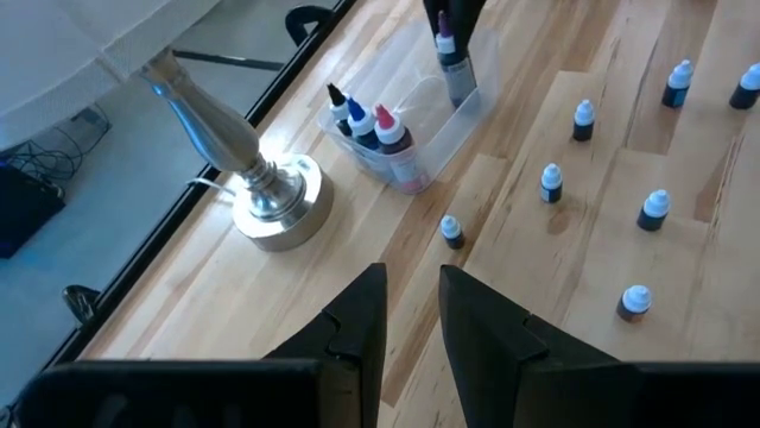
how much distance between gripper fingers and the white cap at (637, 296)
Give it in centimeters. Roughly is fine.
=> 26 cm
Compute the displacement from the fingertips to the purple-tipped bottle at (455, 61) in the end-effector frame. Give it in centimeters. Roughly is fine.
=> right by 7 cm / up by 7 cm / forward by 36 cm
